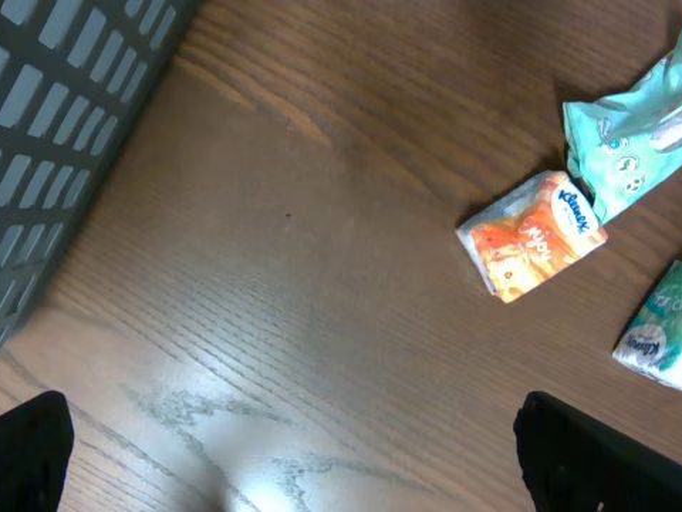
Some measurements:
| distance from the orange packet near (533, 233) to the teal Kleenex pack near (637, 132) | 8 centimetres |
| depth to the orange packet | 27 centimetres |
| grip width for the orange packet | 7 centimetres |
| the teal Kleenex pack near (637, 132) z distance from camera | 26 centimetres |
